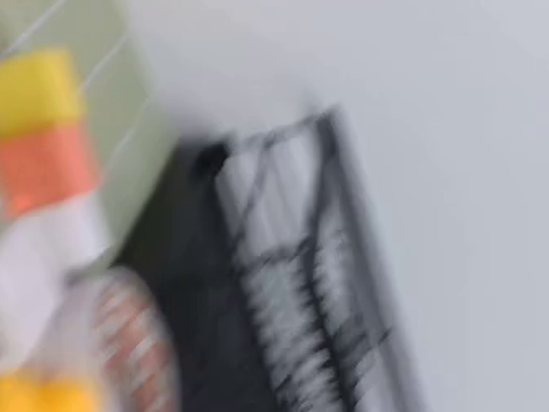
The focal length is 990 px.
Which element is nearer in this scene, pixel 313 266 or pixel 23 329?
pixel 23 329

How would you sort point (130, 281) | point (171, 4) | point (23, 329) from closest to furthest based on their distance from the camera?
point (23, 329) < point (130, 281) < point (171, 4)

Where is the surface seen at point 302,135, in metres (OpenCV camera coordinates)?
(0.022, -0.056, 0.796)

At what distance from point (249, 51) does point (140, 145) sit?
12.6 centimetres

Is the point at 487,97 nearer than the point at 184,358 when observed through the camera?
No

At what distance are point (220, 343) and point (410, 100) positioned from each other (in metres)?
0.24

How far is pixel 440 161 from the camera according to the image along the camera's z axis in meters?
0.80

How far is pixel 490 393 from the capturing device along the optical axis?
850 mm

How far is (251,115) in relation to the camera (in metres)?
0.80

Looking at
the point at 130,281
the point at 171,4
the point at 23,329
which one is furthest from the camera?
the point at 171,4

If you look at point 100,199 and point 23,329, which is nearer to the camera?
point 23,329

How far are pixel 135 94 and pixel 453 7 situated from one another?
24.3 centimetres

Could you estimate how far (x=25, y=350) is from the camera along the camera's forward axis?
0.42m

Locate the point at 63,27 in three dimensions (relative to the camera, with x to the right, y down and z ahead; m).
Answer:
(-0.129, -0.109, 0.634)

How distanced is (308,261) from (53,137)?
361 millimetres

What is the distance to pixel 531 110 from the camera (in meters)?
0.77

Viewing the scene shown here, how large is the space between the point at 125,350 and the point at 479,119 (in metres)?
0.38

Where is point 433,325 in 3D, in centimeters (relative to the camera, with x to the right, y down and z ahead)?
(13.5, 10.2, 83.7)

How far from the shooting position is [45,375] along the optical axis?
0.45 metres

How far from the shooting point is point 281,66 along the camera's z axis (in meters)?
0.78

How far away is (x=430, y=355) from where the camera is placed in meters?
0.84

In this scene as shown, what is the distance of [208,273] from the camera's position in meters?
0.72

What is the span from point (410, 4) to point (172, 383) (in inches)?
13.43
